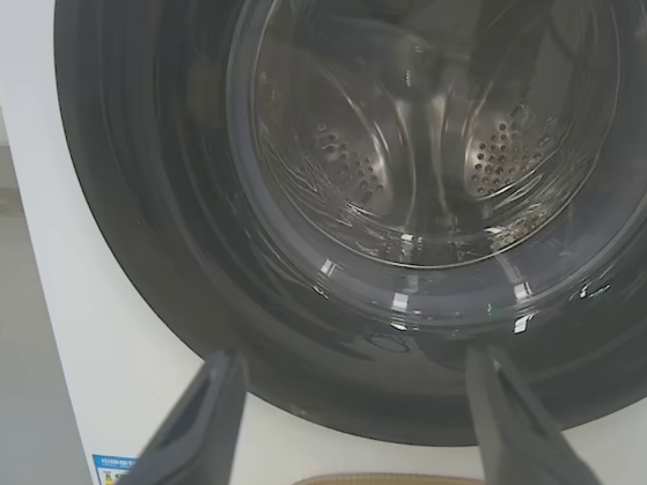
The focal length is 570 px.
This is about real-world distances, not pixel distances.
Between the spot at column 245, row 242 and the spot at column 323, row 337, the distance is 3.5 inches.
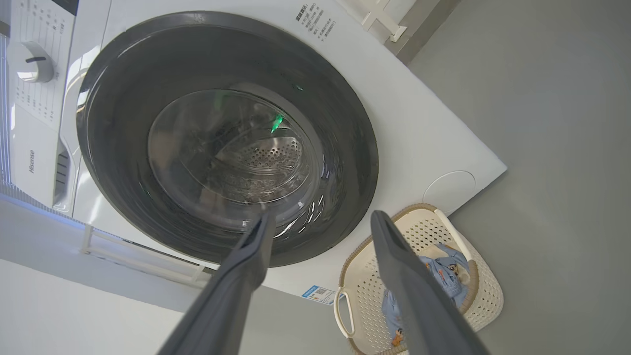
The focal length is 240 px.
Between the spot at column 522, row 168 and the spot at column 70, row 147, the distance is 31.0 inches.
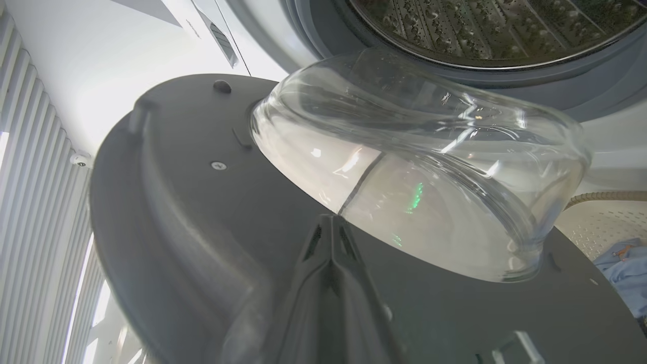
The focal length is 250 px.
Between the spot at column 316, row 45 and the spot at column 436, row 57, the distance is 7.5 inches.
